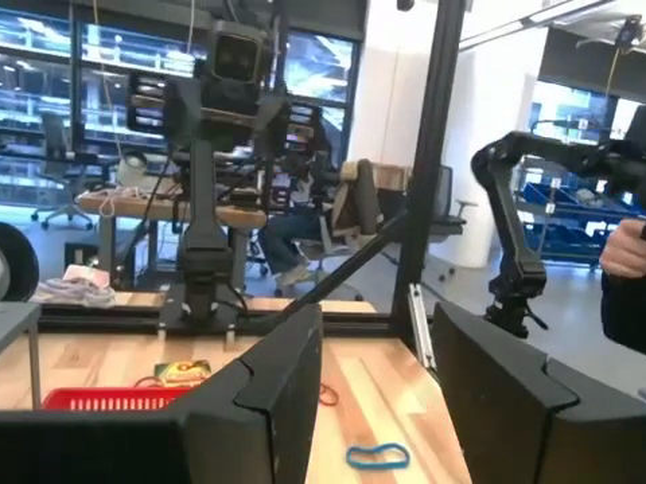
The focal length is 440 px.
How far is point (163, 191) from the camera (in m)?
1.969
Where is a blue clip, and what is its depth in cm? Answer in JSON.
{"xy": [369, 451], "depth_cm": 49.0}
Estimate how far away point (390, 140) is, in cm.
425.5
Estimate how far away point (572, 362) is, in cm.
282.9
